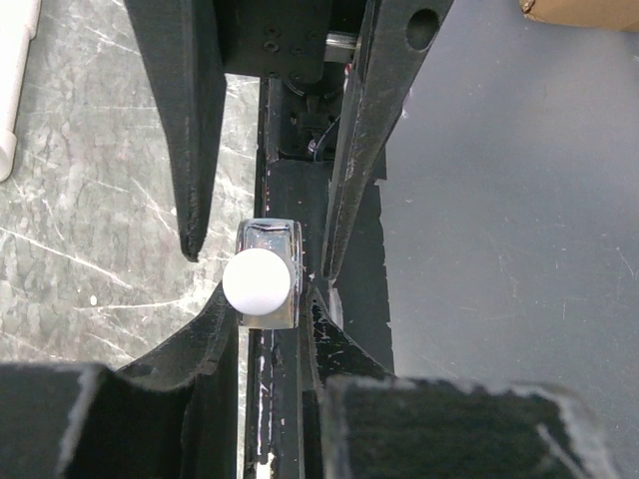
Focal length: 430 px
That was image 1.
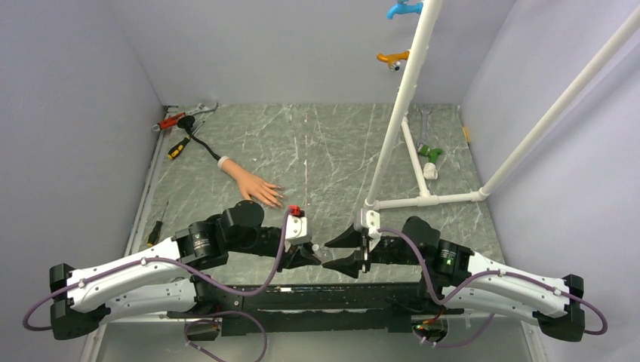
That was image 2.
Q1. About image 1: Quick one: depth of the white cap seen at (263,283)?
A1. 95 mm

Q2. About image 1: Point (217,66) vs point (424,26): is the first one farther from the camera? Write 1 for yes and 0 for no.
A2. 1

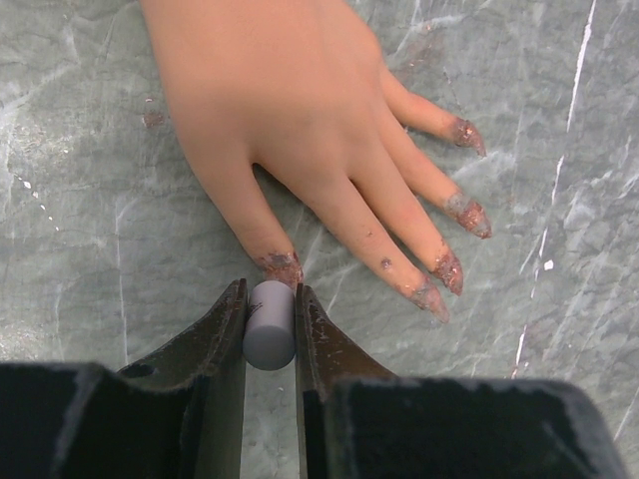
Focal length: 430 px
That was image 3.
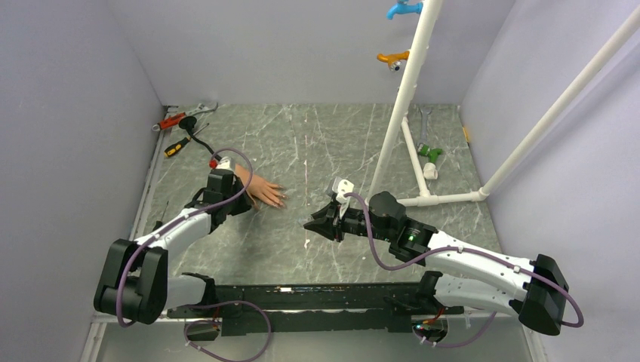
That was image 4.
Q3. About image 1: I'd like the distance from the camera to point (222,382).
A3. 75 mm

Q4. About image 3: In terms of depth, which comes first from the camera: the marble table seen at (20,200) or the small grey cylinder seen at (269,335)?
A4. the small grey cylinder

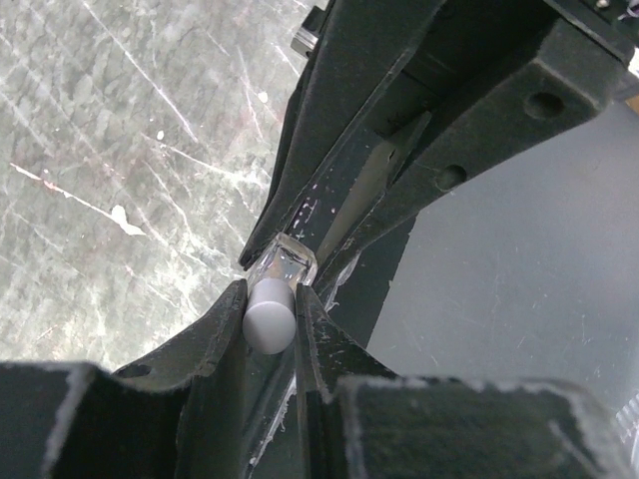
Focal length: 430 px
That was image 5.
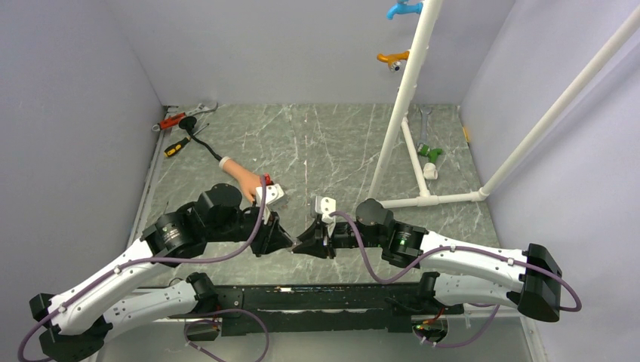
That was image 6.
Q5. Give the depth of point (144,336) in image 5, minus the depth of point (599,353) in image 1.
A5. -77 mm

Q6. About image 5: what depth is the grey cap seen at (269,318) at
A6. 117 mm

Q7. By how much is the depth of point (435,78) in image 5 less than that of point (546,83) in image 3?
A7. 116 mm

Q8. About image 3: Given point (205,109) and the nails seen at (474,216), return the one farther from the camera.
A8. the nails seen at (474,216)

